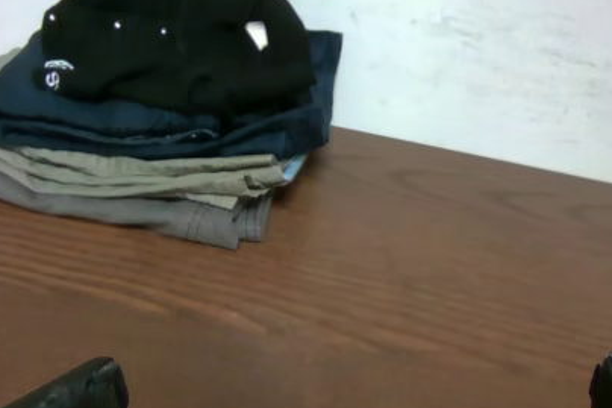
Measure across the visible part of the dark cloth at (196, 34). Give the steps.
Physical size ≈ 22.1 cm
Edges: (43, 22), (307, 43)
Apparent size = √((307 - 43)² + (43 - 22)²) = 265 px
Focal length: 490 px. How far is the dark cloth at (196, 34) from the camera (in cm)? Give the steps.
Distance = focal length · physical size / apparent size = 490 · 22.1 / 265 = 40.9 cm
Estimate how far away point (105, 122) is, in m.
0.363
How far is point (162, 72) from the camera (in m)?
0.374
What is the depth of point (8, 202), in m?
0.367
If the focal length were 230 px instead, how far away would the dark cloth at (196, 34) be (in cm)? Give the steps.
Distance = focal length · physical size / apparent size = 230 · 22.1 / 265 = 19.2 cm
